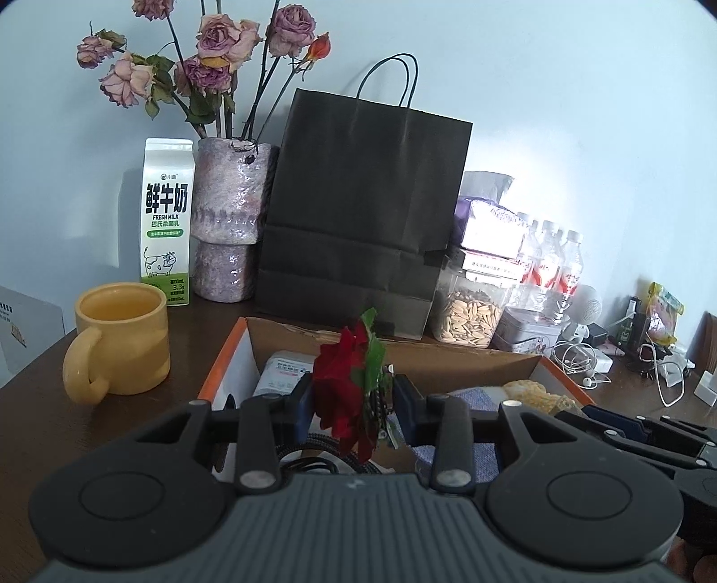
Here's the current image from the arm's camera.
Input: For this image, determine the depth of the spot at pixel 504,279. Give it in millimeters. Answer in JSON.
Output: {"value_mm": 449}
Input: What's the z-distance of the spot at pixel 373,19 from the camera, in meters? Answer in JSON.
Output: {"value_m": 0.424}
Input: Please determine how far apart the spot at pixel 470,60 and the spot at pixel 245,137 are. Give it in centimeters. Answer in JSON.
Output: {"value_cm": 40.6}
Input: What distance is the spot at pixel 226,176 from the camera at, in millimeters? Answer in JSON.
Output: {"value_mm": 404}
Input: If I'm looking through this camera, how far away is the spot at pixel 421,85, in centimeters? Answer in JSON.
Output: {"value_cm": 47.1}
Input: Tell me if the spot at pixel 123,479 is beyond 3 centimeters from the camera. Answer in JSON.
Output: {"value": true}
